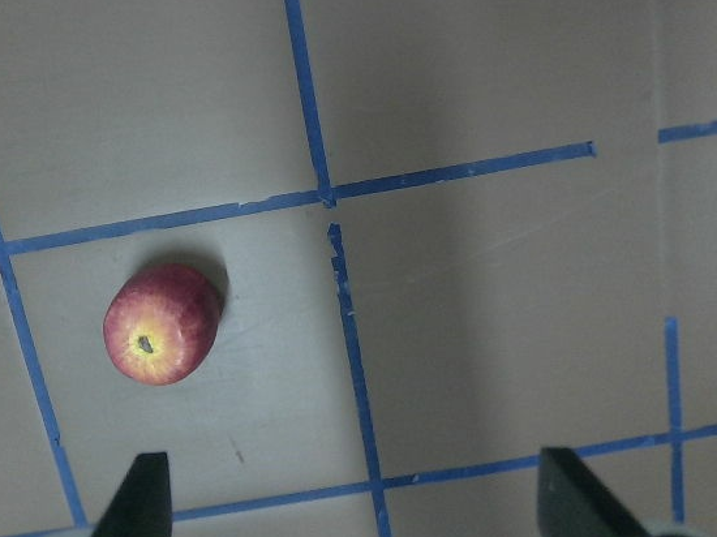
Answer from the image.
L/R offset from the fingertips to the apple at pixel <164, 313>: 0.102 m left
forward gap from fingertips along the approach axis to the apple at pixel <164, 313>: 0.223 m
